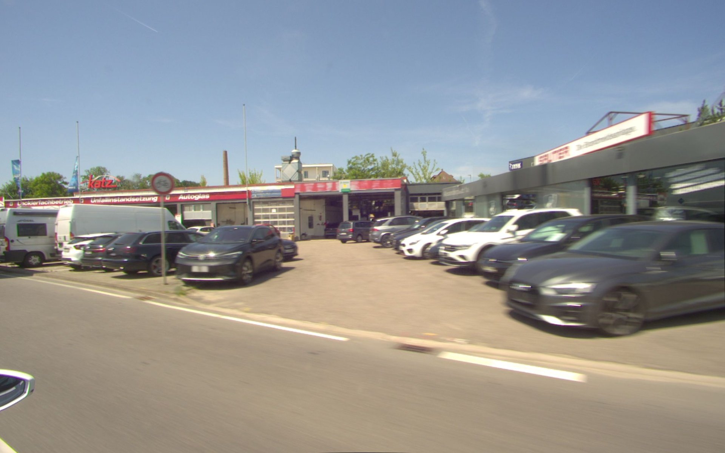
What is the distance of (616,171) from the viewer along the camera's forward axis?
10.8 m

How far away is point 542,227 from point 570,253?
2.83 metres

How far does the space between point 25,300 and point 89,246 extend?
18.7 ft

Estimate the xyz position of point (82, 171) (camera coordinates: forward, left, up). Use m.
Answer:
(38.48, 29.12, 6.16)

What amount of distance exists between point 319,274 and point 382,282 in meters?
2.80

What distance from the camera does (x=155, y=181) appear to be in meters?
9.95

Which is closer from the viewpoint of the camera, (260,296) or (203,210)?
(260,296)

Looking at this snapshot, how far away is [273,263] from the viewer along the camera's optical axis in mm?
12619

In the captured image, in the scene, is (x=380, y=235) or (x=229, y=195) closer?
(x=380, y=235)

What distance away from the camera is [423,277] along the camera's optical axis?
34.5 feet

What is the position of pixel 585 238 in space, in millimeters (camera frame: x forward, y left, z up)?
(6559, -3931, -90)

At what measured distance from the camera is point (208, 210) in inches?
1664

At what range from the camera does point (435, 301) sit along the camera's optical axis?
750 centimetres

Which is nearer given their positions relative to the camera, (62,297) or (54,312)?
(54,312)

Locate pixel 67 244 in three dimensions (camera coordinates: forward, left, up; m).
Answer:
(15.24, 12.16, -0.44)

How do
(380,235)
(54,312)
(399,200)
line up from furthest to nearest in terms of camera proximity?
1. (399,200)
2. (380,235)
3. (54,312)

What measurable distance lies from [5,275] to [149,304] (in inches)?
389

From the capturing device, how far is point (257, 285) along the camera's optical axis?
1023 centimetres

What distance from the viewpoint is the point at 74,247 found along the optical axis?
1499cm

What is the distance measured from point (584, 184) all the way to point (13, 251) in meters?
23.6

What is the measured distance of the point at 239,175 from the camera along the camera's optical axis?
5621 cm

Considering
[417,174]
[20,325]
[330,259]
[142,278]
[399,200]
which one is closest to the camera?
[20,325]

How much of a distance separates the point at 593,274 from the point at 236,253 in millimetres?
8128
